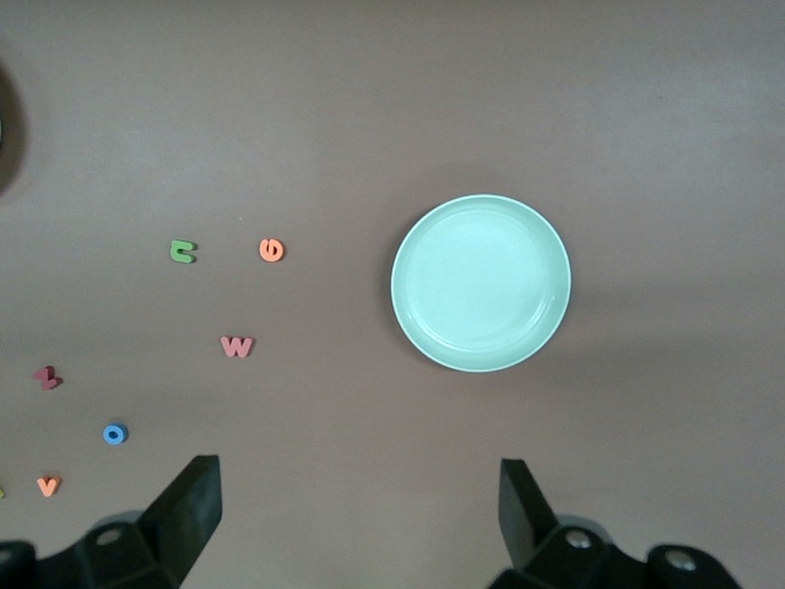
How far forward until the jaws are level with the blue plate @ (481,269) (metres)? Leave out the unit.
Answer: 0.381
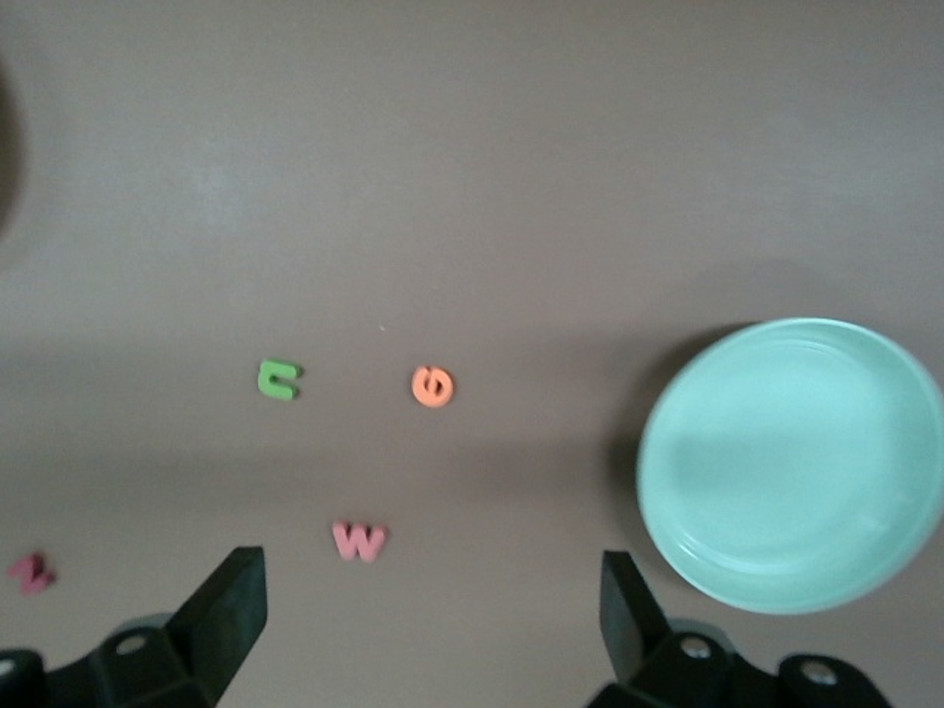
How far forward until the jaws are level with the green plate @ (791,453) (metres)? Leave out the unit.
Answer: 0.213
